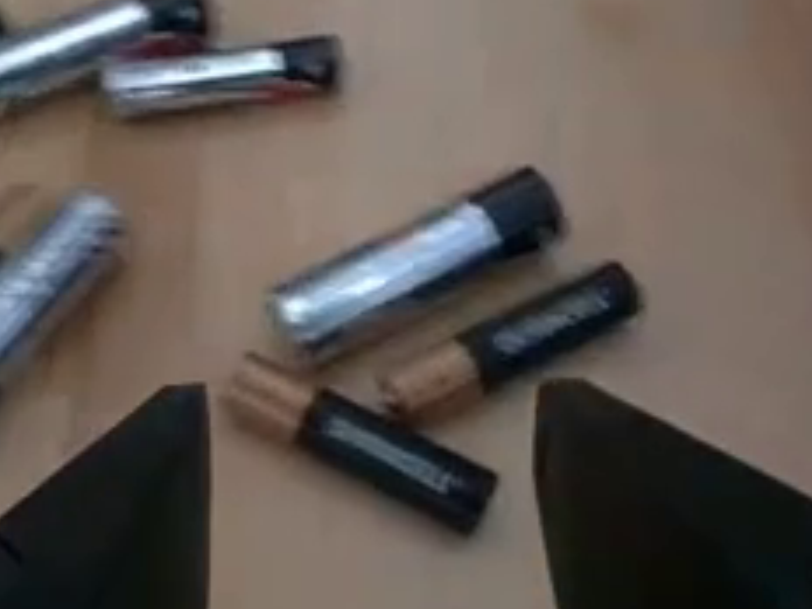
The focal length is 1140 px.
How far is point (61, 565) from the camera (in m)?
0.070
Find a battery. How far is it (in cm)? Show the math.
Pixel: (341, 302)
Edges: (281, 333), (554, 197)
Size in the image = √((554 - 281)² + (333 - 197)²) = 305 px
Actual size ≈ 5.0 cm
Distance from the camera = focal length × actual size / size in the image = 1140 × 5.0 / 305 = 18.7 cm
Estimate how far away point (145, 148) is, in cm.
20.9
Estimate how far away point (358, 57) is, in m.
0.218
